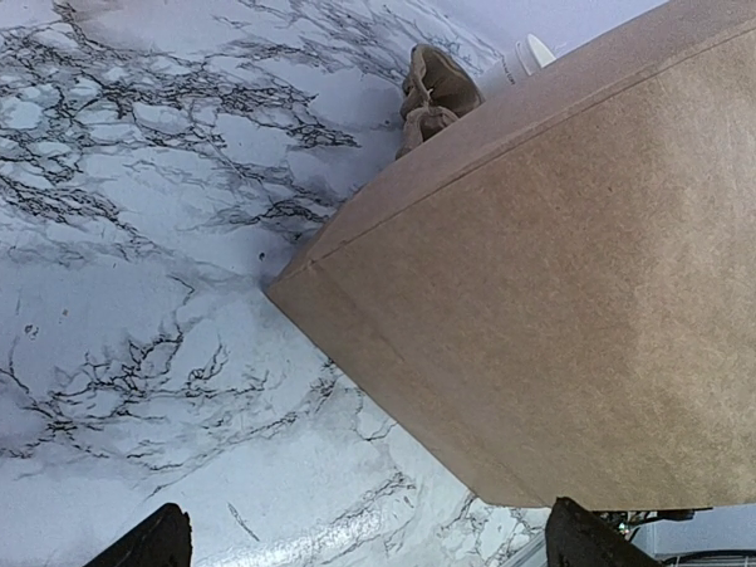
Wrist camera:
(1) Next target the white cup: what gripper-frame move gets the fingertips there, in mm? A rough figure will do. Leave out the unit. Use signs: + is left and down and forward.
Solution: (-167, -172, 371)
